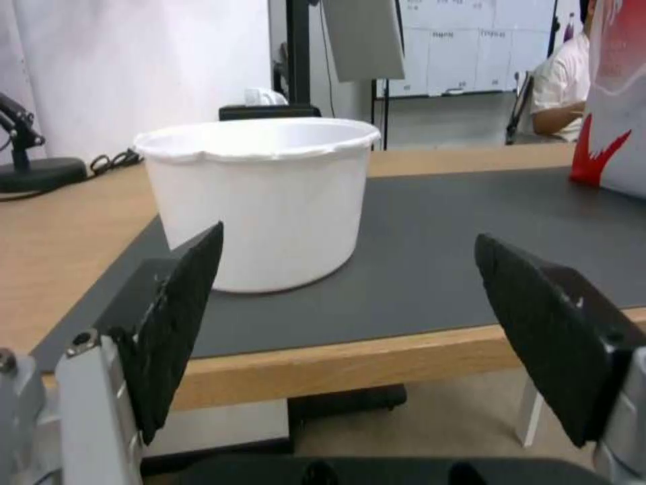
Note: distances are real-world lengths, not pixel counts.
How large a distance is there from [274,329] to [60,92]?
81.6 centimetres

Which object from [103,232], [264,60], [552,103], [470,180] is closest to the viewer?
[103,232]

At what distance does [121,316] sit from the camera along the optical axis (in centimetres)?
8.3

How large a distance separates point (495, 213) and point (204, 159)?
381 millimetres

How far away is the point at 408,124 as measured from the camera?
3147 mm

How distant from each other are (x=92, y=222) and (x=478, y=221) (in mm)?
520

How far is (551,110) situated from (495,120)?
1.49 m

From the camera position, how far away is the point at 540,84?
194.2 centimetres

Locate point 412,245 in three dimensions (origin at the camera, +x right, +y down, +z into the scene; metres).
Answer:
(0.100, 0.001, 0.363)

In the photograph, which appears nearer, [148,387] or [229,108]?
[148,387]

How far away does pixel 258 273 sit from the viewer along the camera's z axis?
0.27 metres

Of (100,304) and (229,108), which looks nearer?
(100,304)

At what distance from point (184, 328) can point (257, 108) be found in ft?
2.13

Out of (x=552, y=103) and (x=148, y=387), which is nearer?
(x=148, y=387)

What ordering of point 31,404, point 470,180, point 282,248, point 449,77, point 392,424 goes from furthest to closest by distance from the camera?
point 449,77, point 392,424, point 470,180, point 282,248, point 31,404

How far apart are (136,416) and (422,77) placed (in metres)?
3.15

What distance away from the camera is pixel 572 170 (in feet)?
1.87

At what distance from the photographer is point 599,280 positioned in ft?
0.98

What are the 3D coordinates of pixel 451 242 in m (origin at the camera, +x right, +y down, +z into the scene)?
(0.146, -0.001, 0.371)

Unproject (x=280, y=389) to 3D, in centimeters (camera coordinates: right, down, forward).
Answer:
(-3.1, 7.9, 23.7)

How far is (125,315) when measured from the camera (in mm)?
83

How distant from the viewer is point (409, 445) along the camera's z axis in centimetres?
111.3

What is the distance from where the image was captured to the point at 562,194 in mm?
509
